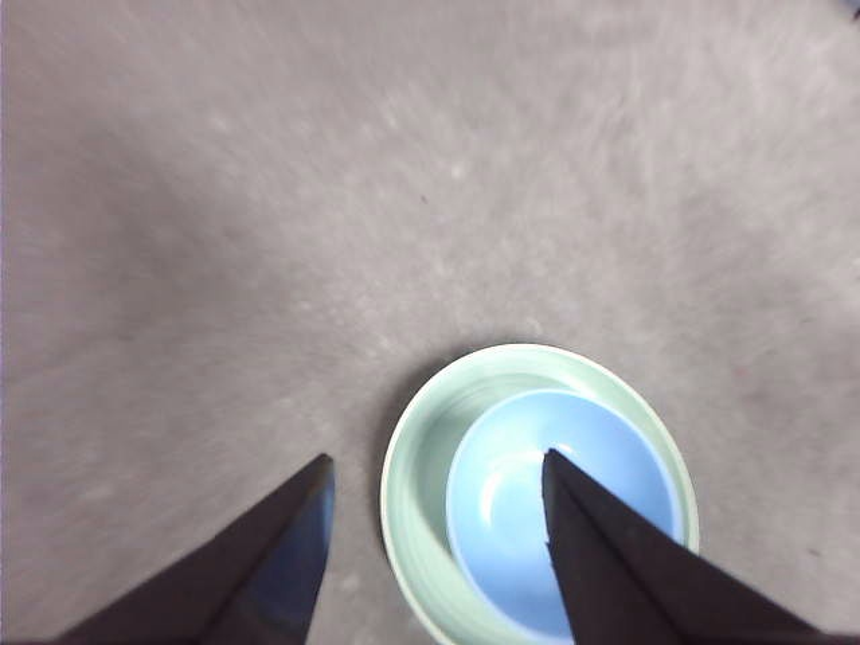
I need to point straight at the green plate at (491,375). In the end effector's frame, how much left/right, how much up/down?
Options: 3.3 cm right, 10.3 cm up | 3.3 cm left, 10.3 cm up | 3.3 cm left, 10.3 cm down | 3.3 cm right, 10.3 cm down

3.3 cm right, 10.3 cm down

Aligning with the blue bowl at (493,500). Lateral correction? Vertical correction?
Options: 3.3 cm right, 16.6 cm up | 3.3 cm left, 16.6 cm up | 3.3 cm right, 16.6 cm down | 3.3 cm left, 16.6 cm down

3.3 cm right, 16.6 cm down

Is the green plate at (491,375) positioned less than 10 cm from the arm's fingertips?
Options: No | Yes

No

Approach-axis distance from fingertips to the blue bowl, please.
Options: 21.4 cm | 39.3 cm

21.4 cm

